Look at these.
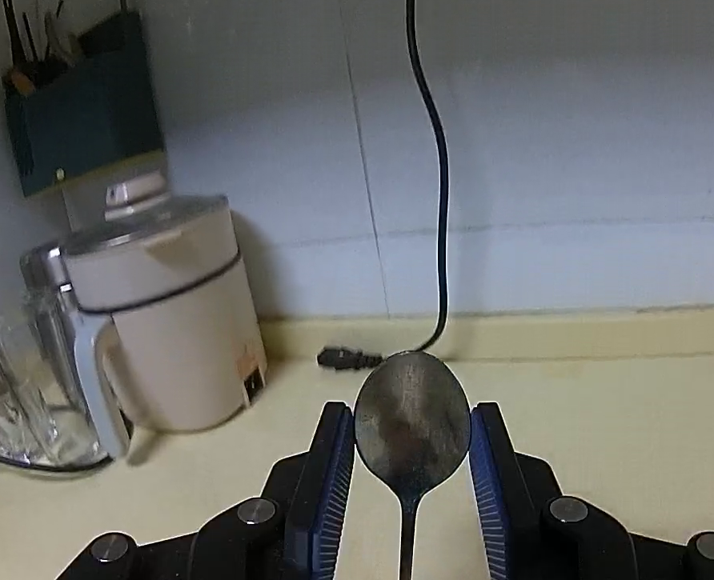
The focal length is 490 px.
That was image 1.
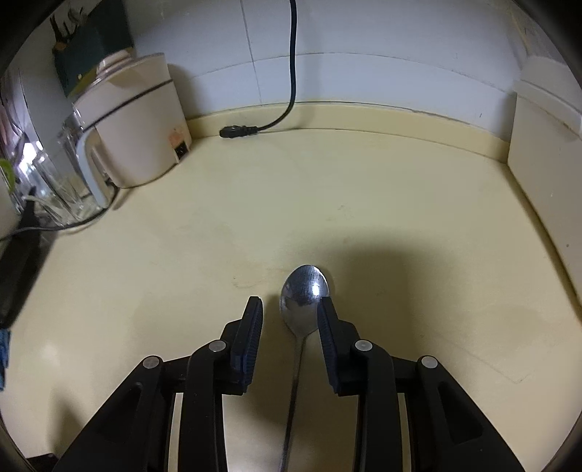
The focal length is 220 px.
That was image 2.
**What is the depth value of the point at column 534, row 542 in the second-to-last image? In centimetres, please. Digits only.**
6.9

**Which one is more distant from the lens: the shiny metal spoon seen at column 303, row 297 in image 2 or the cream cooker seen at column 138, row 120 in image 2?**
cream cooker

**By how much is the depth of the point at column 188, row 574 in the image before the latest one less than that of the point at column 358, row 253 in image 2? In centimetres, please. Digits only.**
9.5

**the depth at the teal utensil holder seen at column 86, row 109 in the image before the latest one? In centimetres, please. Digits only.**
43.8

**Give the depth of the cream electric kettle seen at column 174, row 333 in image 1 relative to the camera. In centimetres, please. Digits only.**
38.6

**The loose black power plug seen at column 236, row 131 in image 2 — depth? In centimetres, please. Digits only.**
32.3

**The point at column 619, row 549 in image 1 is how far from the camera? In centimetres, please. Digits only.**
6.2

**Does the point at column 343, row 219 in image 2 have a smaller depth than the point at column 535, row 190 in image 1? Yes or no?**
yes

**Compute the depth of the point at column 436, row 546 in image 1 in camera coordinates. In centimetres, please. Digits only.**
25.9

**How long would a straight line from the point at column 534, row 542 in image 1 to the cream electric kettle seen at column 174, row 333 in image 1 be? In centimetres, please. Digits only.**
36.4

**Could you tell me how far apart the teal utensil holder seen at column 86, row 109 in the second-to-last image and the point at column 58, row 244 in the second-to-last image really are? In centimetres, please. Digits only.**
14.8

